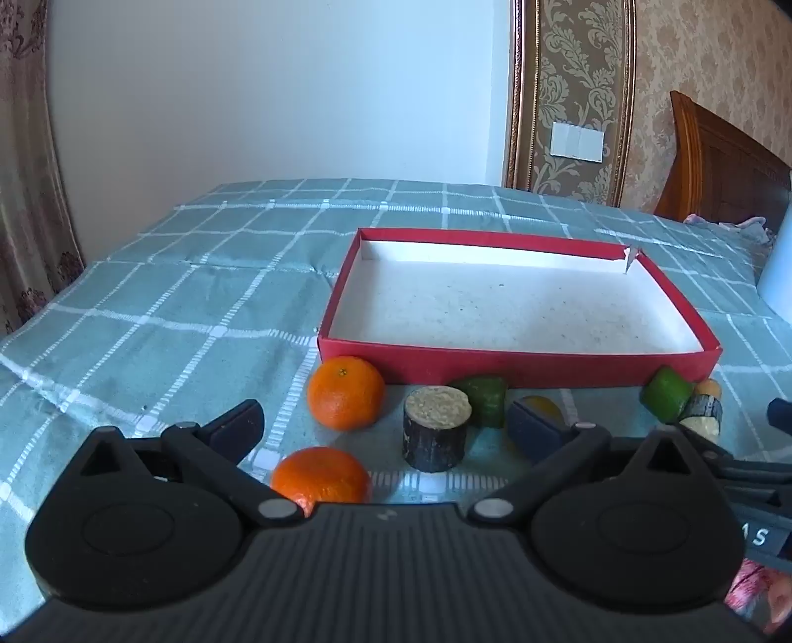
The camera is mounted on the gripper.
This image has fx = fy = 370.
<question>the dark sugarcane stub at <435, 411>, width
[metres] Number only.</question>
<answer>0.031</answer>
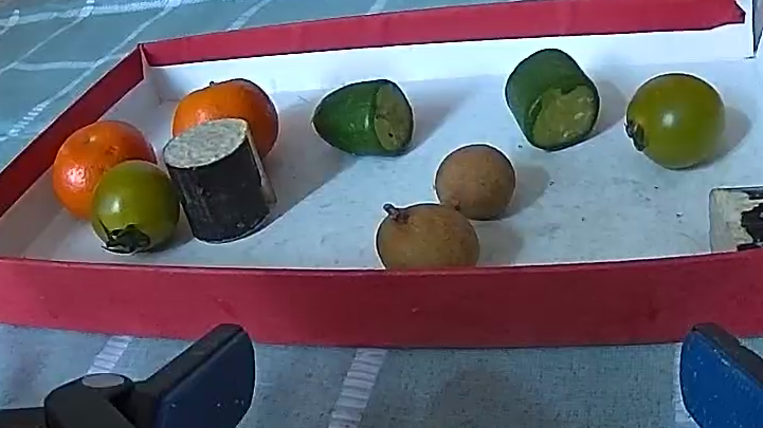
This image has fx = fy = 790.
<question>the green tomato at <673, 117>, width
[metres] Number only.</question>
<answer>0.036</answer>
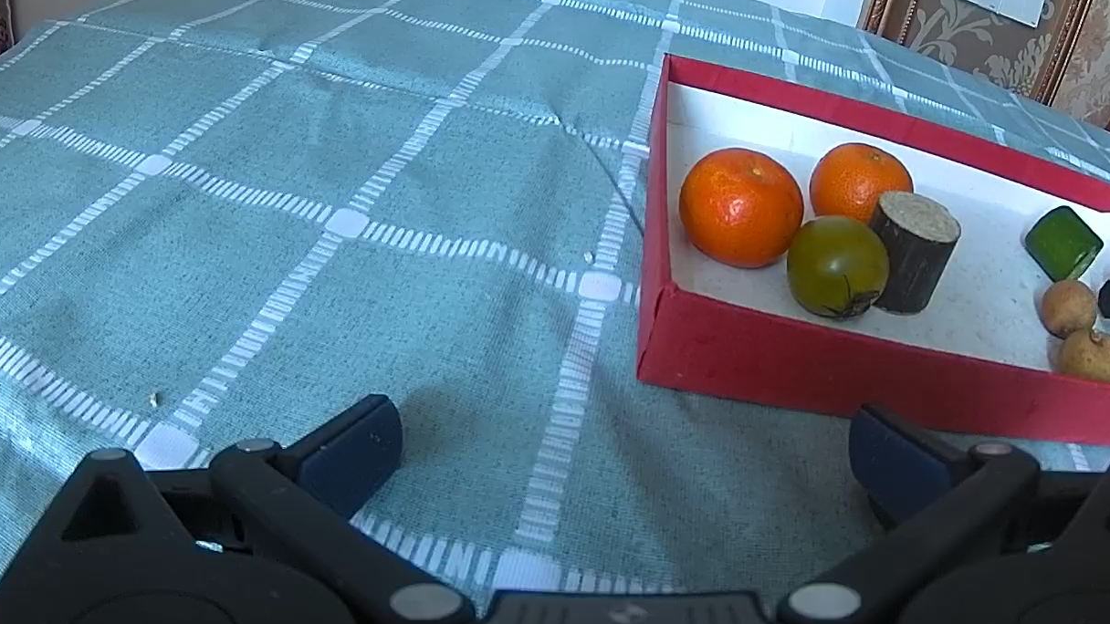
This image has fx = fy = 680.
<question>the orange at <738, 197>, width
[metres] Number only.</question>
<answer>0.042</answer>
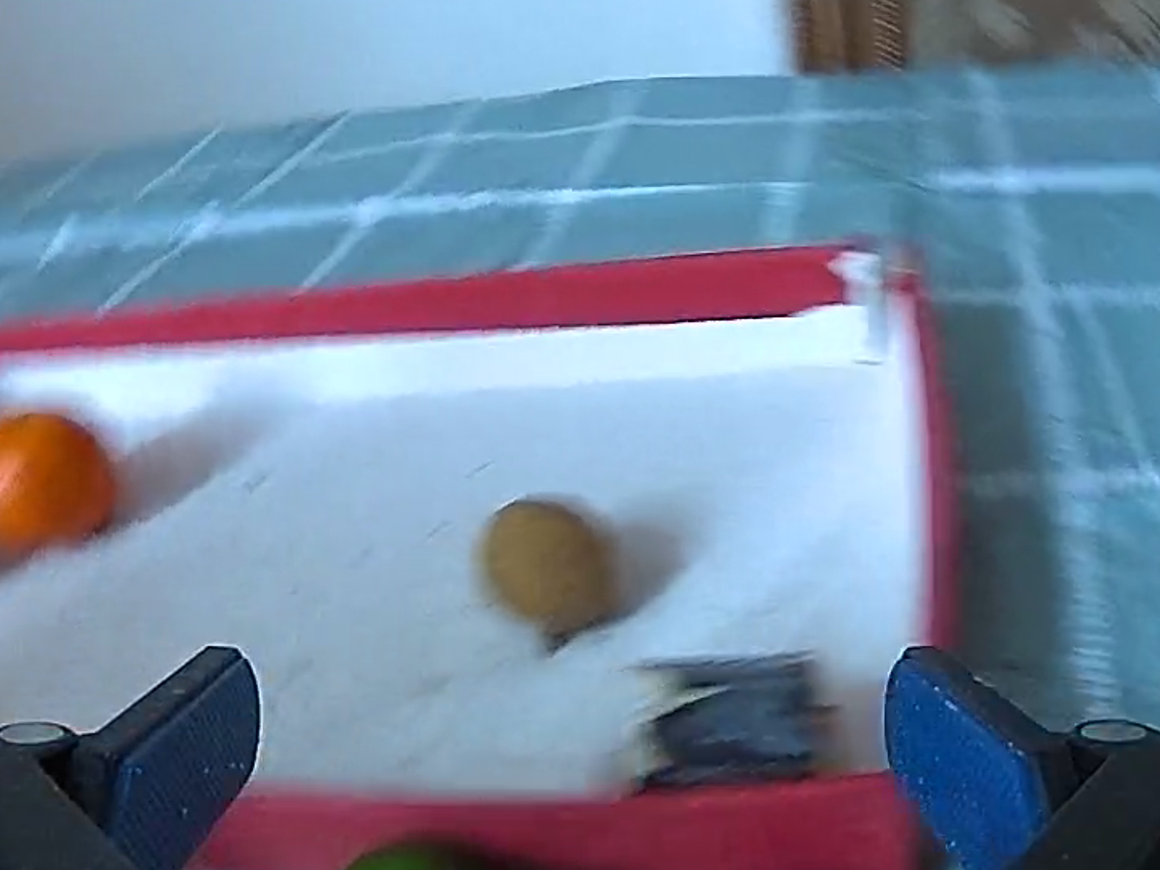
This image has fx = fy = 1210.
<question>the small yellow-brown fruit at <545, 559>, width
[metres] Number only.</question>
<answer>0.027</answer>
